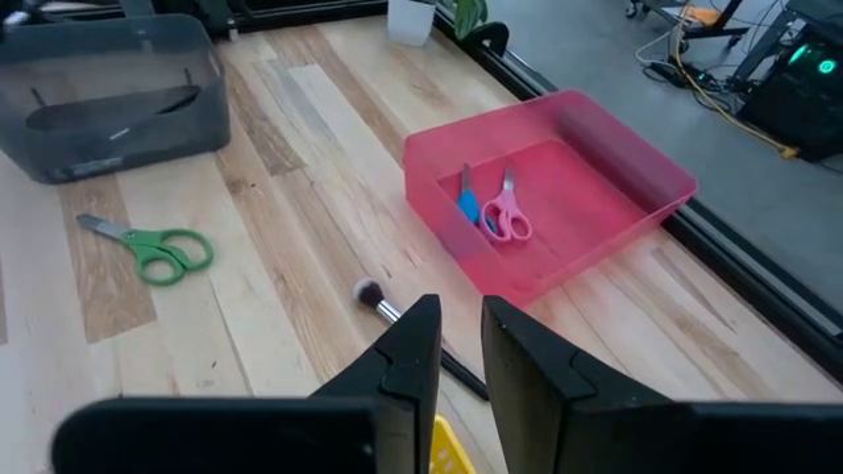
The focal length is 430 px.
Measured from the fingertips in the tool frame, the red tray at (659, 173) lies 249 mm to the right, 40 mm down and 367 mm forward.
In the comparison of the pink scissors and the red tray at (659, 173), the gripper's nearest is the pink scissors.
